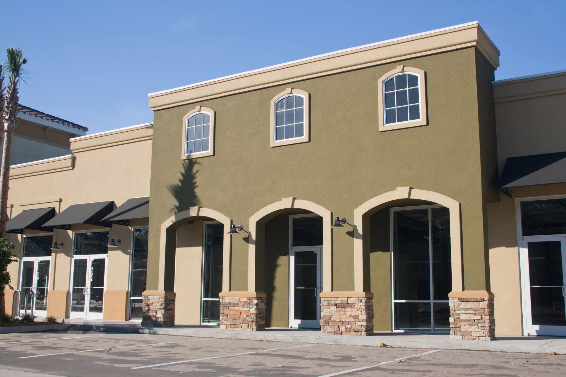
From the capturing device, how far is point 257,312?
1570cm

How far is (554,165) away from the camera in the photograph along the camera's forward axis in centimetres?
1381

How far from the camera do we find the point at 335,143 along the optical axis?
1538 centimetres

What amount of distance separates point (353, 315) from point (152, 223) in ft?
25.1

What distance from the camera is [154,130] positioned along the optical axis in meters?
19.0

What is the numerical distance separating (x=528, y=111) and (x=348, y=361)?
8.67 meters

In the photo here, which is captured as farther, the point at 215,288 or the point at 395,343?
the point at 215,288

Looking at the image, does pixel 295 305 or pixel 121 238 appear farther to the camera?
pixel 121 238

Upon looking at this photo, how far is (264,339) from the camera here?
14.6 meters

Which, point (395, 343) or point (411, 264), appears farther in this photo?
point (411, 264)

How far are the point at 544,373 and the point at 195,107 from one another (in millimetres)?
12836

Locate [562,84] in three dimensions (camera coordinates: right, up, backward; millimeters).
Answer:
(7196, 2677, -14445)

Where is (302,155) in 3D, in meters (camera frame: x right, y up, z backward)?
(0.54, 0.94, -15.86)

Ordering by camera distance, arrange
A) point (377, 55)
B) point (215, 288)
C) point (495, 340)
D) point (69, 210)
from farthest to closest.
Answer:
1. point (69, 210)
2. point (215, 288)
3. point (377, 55)
4. point (495, 340)

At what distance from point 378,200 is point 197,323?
7874 mm

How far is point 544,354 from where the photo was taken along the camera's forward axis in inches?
443

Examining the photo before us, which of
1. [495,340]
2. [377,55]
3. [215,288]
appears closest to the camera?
[495,340]

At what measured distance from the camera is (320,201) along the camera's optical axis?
50.4 feet

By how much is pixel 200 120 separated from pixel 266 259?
4953 millimetres

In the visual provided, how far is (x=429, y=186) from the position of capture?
1384cm

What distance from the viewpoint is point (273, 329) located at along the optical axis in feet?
55.1

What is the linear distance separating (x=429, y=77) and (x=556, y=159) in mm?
3751

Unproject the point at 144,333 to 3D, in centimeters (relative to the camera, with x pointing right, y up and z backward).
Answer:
(-408, -428, -1655)
